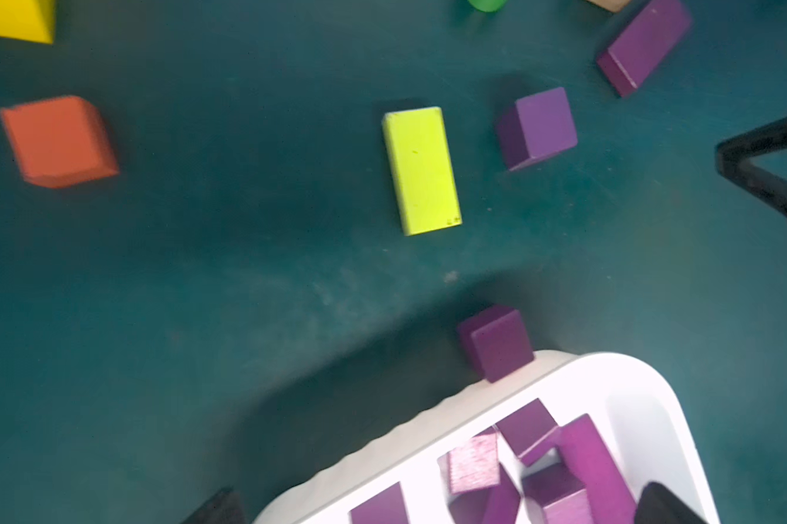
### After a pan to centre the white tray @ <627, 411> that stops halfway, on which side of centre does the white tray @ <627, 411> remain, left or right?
Right

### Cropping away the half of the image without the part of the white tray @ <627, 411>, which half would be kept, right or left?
Right

